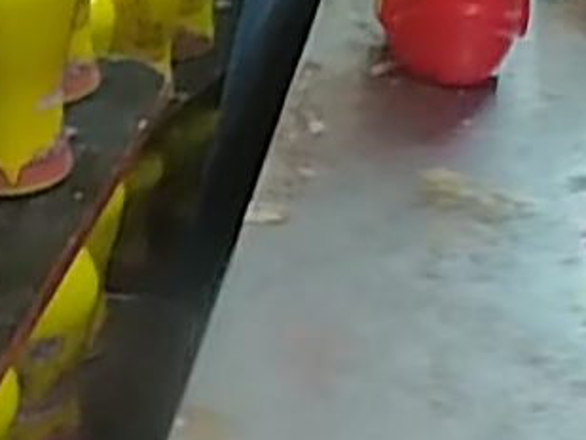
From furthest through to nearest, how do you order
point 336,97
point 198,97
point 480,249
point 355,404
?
1. point 198,97
2. point 336,97
3. point 480,249
4. point 355,404

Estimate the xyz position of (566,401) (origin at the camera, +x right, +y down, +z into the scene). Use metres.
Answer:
(0.116, 0.077, 0.572)

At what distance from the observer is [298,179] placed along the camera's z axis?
0.717 metres

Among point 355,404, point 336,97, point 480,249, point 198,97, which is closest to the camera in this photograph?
point 355,404

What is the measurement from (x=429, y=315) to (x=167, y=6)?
843 mm

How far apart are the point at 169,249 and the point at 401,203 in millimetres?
761

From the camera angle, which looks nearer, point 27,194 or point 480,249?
point 480,249

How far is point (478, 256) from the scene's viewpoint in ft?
2.173

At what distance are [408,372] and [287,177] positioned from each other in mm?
164

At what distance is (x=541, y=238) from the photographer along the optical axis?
0.683 m

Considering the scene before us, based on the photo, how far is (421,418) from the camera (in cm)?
56.1

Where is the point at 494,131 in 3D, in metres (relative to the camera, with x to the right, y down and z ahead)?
(0.117, -0.051, 0.778)

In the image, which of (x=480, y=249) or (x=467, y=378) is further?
(x=480, y=249)

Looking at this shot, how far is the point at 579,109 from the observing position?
2.652 feet

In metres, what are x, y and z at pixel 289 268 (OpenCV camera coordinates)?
(-0.002, 0.024, 0.662)

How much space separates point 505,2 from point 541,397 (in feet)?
0.933

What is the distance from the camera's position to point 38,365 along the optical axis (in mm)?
898

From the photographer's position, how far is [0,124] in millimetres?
826

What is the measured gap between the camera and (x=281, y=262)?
0.666 m

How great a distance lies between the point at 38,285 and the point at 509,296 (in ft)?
0.854

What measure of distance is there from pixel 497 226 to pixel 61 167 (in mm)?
287

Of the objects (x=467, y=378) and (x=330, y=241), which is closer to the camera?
(x=467, y=378)

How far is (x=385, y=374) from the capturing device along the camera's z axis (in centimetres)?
59.0
